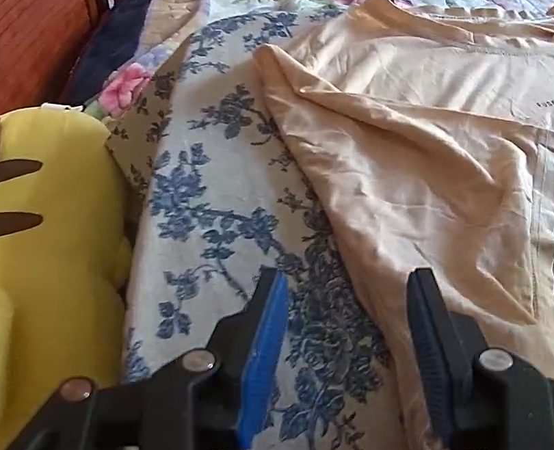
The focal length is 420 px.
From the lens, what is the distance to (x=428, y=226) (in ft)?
0.658

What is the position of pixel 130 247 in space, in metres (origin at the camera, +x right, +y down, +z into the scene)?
(-0.164, 0.027, 0.452)

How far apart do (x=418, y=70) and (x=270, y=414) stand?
252 mm

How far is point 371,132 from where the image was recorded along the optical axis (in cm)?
24.1

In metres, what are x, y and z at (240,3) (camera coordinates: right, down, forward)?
(-0.111, -0.559, 0.972)

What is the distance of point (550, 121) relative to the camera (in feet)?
0.802

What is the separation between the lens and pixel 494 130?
23.9 centimetres

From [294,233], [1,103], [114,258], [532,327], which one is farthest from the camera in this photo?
[1,103]

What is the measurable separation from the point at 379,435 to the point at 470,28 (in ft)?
1.100

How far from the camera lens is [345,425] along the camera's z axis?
6.15 inches

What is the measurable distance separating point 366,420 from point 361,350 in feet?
0.105

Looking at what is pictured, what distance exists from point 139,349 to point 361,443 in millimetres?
104

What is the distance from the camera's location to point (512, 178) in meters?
0.210

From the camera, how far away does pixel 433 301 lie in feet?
0.326

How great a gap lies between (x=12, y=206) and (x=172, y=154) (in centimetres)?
22.5

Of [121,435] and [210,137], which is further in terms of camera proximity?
[210,137]

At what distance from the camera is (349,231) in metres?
0.199

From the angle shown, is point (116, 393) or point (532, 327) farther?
point (532, 327)

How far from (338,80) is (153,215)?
15.4 cm

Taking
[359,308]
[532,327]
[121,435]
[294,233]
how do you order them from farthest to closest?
1. [294,233]
2. [359,308]
3. [532,327]
4. [121,435]

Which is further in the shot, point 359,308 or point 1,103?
point 1,103

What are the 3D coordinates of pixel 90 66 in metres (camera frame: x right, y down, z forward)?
(-0.379, -0.293, 0.730)

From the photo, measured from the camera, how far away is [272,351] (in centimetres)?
10.0
